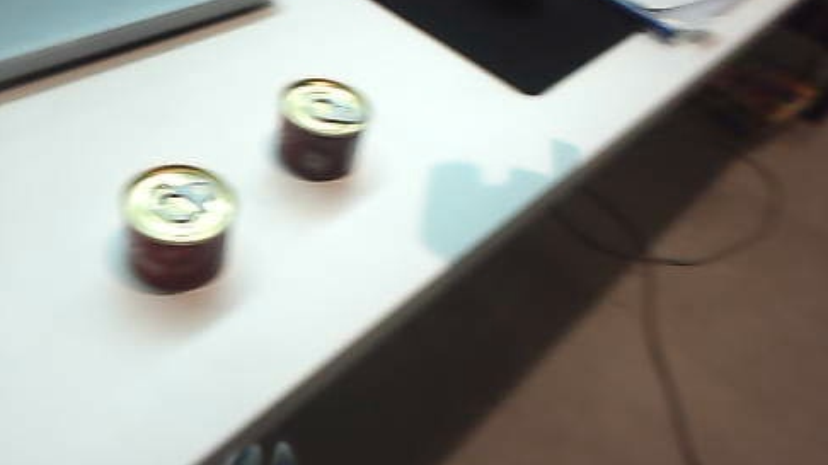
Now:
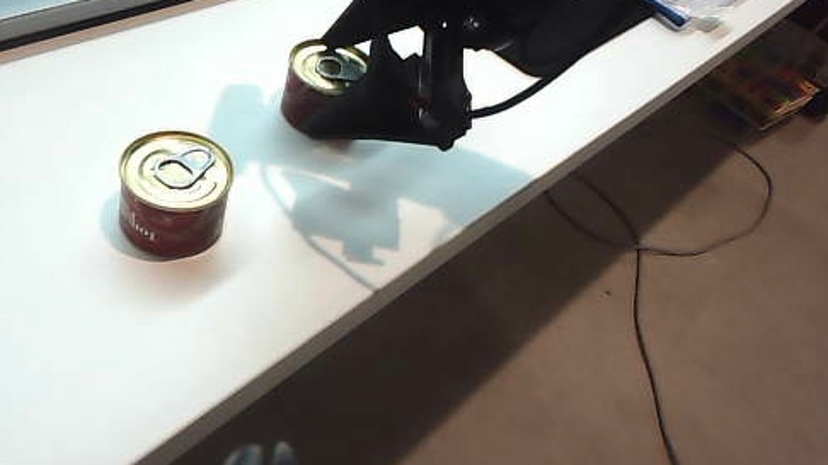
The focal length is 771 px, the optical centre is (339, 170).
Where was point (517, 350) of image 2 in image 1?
[530, 367]
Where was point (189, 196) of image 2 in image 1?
[193, 229]
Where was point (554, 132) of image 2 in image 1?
[554, 145]
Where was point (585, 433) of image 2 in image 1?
[604, 449]
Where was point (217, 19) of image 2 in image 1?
[214, 50]
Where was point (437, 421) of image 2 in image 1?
[453, 444]
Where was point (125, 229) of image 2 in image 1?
[129, 265]
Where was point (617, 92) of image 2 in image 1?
[615, 103]
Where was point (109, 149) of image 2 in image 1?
[109, 185]
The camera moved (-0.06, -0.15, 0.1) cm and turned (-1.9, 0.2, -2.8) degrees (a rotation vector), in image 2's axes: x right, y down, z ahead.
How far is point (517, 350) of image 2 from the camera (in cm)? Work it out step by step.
Same point in image 1: (530, 367)
Lens distortion: small
Corrected for the turn = (530, 367) rotated by (1.9, -0.2, 2.8) degrees = (516, 349)
Disparity in x = 516 - 517 = -1 px, too small to triangulate
Estimated depth ≈ 141.5 cm
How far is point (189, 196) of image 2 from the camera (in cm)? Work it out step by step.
Same point in image 1: (193, 229)
Lens distortion: small
Corrected for the turn = (193, 229) rotated by (1.9, -0.2, 2.8) degrees = (188, 196)
Disparity in x = 188 - 189 = -1 px, too small to triangulate
Estimated depth ≈ 36.1 cm
